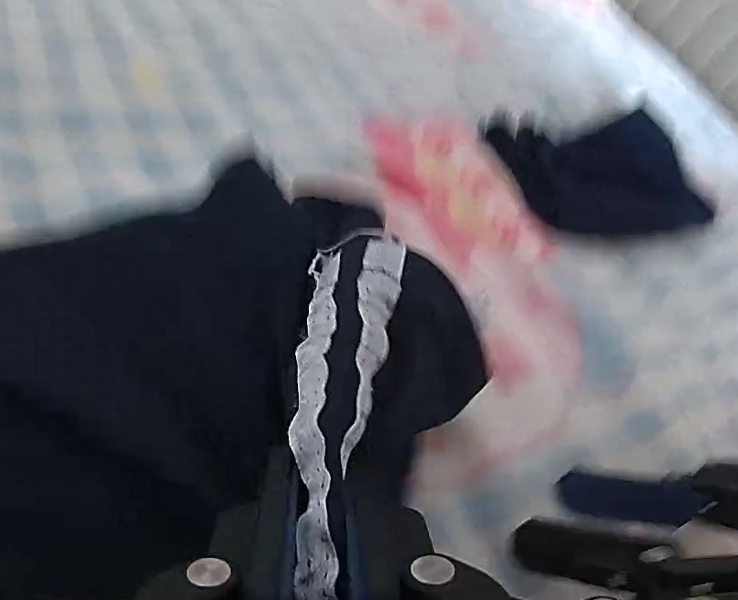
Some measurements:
How far away from the viewer does the point at [692, 305] sit?
Roughly 13.9 inches
How far away from the viewer does the point at [708, 198] sit?
Roughly 17.1 inches
How far away from the viewer does the point at [586, 471] sit?
Roughly 8.0 inches
How far away from the viewer does the point at [5, 283] sit?
Roughly 5.2 inches
